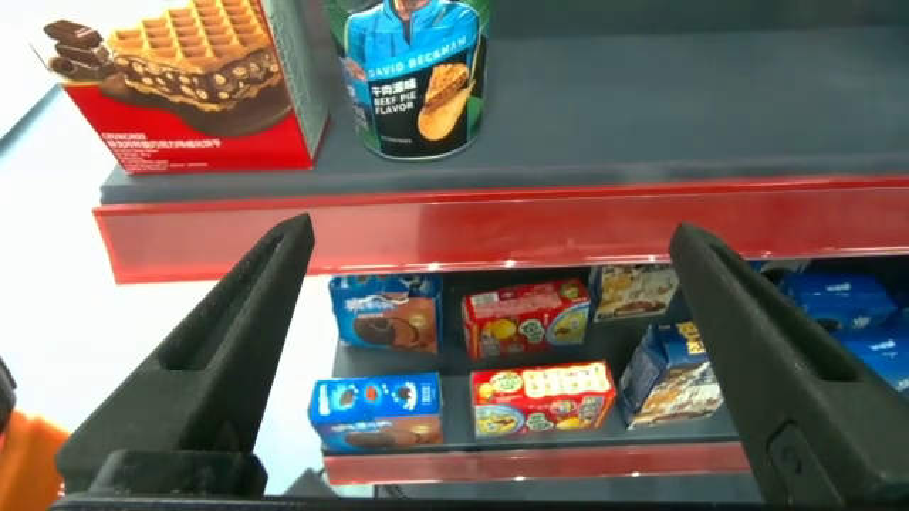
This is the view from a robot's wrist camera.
Is the red wafer box seen at column 557, row 398 found to the left or right of the can seen at column 412, row 44 in this wrist-cam image? Answer: right
With the can seen at column 412, row 44 as the destination, does the red wafer box seen at column 557, row 398 travel closer to the camera or farther from the camera? Answer: closer
Within the camera frame, is the red wafer box seen at column 557, row 398 situated up or down from the can seen at column 412, row 44? Answer: down
